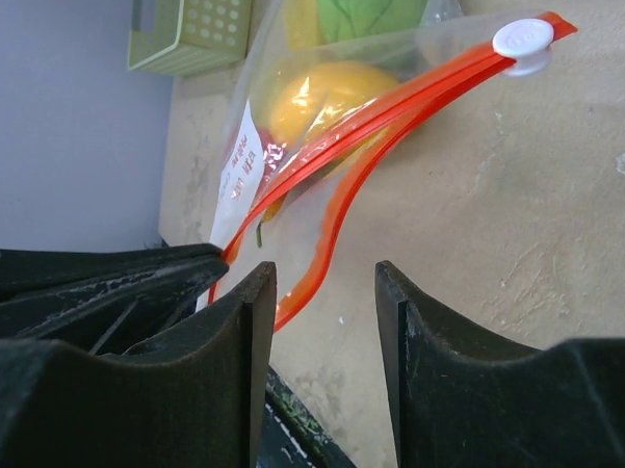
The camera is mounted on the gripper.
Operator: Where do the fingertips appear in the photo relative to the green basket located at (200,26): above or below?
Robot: Below
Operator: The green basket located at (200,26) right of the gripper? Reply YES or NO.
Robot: NO
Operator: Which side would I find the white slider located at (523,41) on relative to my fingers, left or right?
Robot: Right
